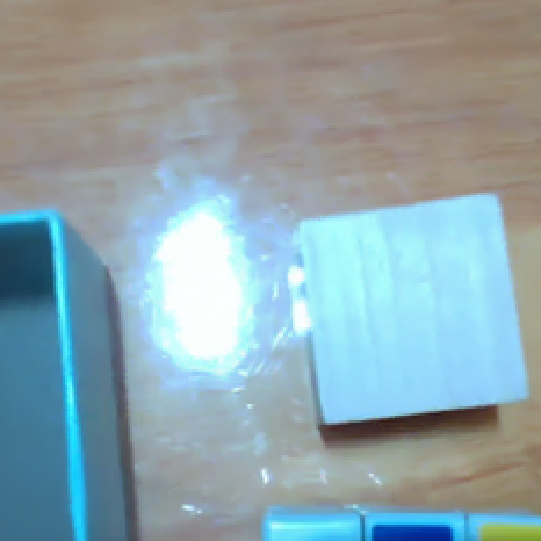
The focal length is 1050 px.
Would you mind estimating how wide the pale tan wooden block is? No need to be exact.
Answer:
Approx. 48 millimetres
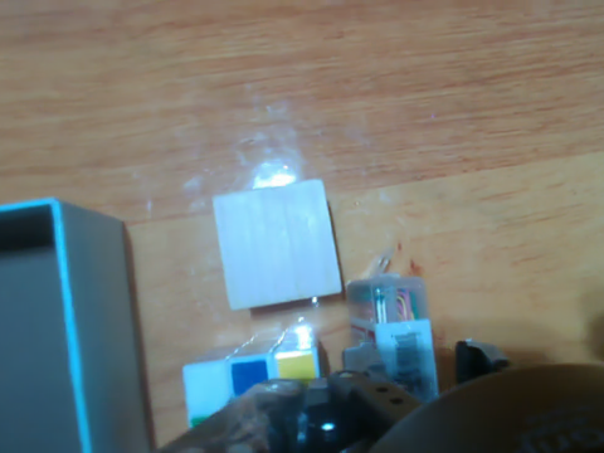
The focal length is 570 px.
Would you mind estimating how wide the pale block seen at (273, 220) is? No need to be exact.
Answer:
Approx. 47 millimetres
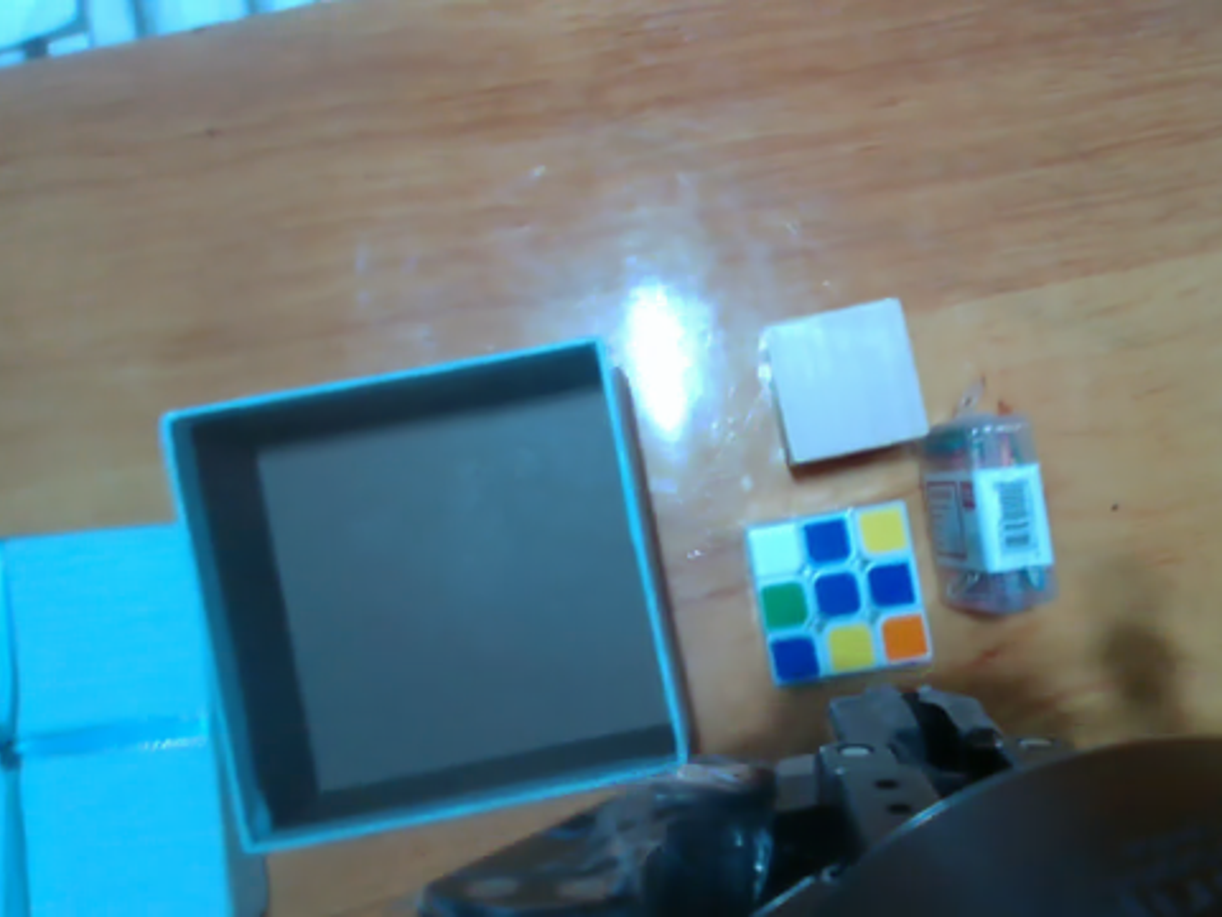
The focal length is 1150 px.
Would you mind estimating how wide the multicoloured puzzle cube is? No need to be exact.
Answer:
Approx. 54 millimetres
